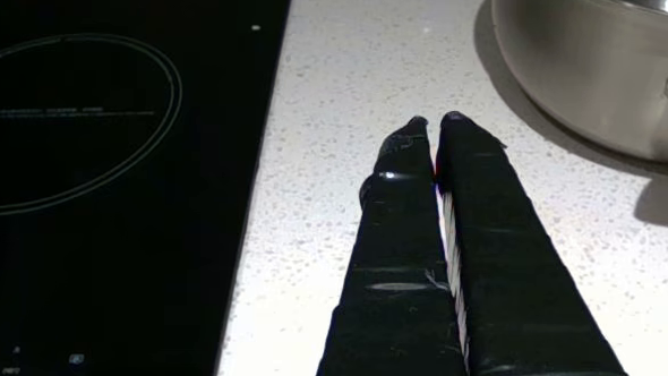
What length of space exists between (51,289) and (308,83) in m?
0.184

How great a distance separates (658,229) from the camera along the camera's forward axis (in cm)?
34.2

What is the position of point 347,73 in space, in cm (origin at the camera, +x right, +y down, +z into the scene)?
(0.9, -7.0, 44.5)

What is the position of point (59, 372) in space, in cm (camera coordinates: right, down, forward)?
(-11.9, 8.0, 32.7)

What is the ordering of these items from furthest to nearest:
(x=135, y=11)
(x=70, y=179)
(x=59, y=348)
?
(x=135, y=11) → (x=70, y=179) → (x=59, y=348)

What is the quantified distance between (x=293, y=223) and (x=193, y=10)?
0.207 meters

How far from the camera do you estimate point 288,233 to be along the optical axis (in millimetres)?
367

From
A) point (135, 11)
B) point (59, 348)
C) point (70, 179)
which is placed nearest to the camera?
point (59, 348)

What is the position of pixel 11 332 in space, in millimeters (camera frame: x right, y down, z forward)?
(-146, 66, 344)

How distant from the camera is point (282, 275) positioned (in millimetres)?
352

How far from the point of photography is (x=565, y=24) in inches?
13.18

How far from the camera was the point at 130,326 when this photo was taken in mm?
339

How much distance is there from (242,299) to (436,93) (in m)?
0.169

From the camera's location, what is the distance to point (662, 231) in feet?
1.117

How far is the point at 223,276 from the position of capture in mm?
352

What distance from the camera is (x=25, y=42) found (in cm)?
49.7

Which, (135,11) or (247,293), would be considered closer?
(247,293)

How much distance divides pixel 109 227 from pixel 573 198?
236mm

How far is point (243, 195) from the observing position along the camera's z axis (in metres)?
0.386

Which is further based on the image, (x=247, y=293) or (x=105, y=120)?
(x=105, y=120)

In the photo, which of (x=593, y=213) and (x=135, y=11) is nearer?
(x=593, y=213)

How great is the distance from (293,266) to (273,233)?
0.023 m

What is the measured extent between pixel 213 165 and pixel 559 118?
0.188m
